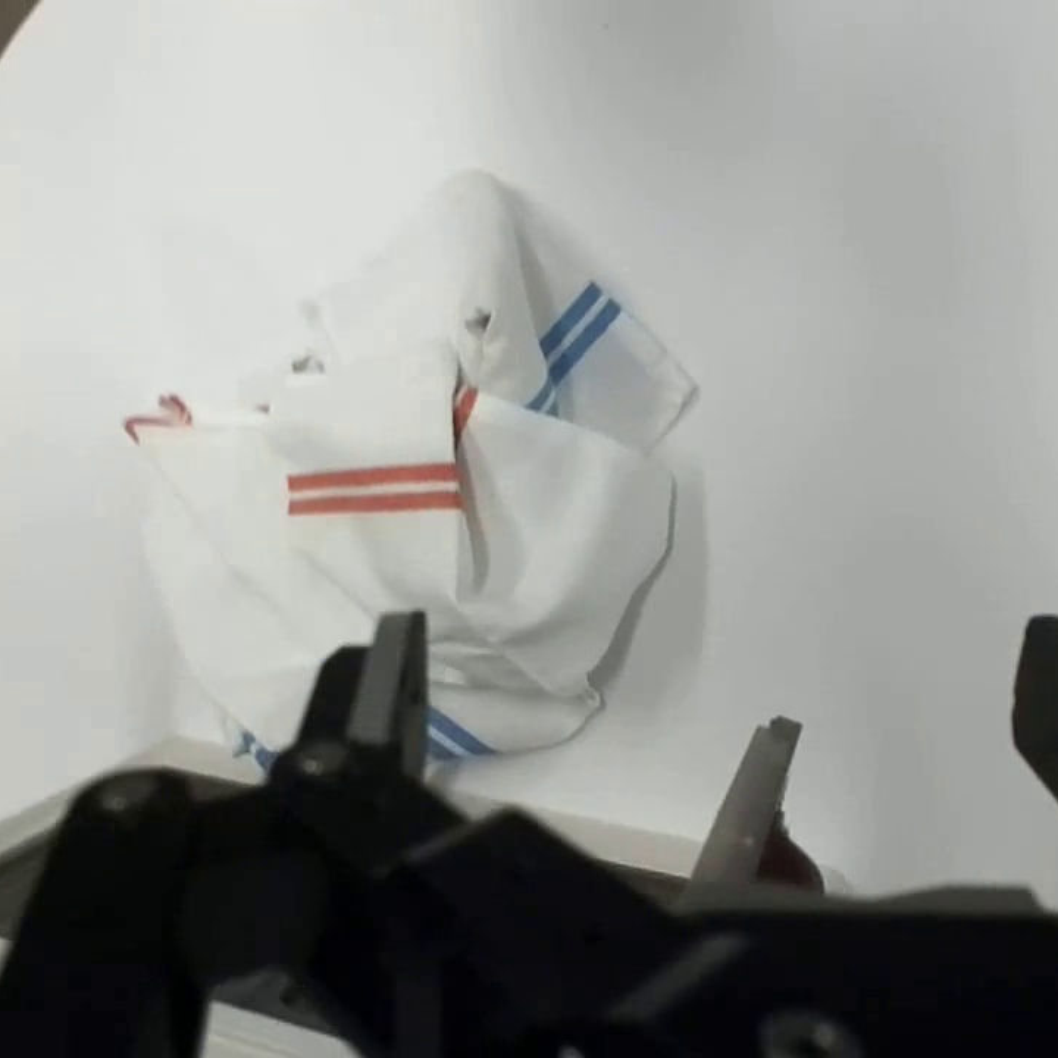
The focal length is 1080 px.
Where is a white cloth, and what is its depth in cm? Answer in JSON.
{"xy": [406, 490], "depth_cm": 57.1}
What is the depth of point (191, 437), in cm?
68.1
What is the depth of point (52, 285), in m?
0.758
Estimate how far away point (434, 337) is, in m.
0.583
